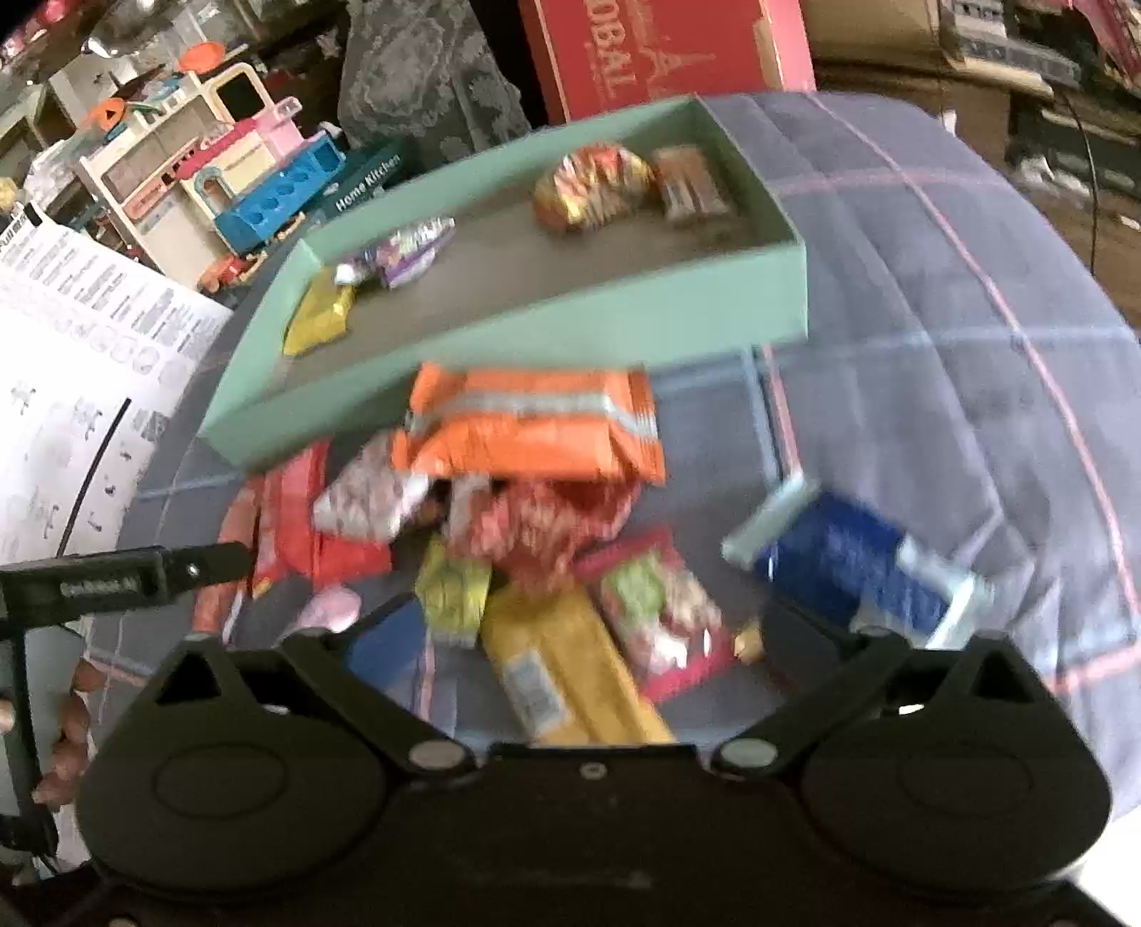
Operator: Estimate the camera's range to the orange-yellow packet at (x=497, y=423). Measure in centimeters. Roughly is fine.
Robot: About 22 cm from the camera.
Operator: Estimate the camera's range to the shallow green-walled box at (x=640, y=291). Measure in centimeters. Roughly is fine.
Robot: About 23 cm from the camera.
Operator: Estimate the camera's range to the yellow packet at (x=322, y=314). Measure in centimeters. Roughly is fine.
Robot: About 37 cm from the camera.
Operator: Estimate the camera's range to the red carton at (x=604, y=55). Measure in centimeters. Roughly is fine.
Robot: About 50 cm from the camera.
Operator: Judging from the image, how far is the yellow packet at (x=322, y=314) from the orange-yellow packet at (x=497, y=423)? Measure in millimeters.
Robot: Somewhere around 258 mm.
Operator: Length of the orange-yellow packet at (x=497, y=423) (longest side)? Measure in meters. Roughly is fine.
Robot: Looks like 0.11 m.
